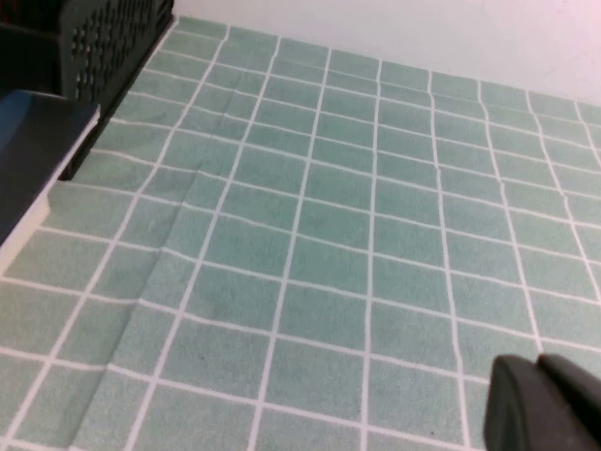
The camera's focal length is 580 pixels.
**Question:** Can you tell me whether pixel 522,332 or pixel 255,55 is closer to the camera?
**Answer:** pixel 522,332

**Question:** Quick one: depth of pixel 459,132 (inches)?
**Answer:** 18.8

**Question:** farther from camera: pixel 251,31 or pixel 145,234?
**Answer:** pixel 251,31

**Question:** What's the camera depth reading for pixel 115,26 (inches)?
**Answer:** 14.8

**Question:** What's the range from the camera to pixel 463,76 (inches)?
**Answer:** 21.8

